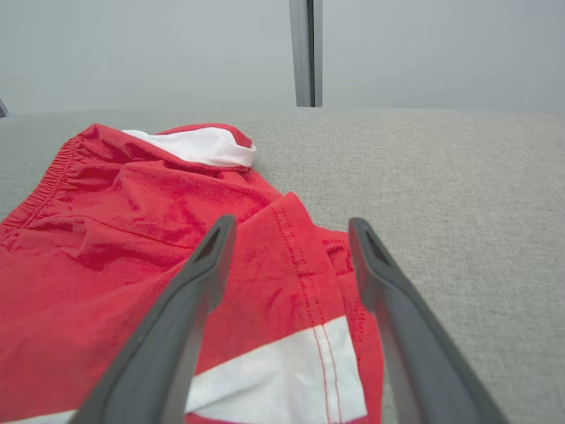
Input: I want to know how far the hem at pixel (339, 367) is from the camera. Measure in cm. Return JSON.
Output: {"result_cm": 13.2}
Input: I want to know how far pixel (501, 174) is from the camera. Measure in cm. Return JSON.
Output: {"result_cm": 23.5}
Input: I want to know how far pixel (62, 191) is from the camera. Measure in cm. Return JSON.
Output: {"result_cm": 24.9}
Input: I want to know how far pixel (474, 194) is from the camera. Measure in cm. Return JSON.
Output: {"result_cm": 21.8}
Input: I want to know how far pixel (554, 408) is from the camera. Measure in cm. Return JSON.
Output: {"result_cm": 11.5}
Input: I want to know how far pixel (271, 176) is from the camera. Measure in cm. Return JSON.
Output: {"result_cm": 25.7}
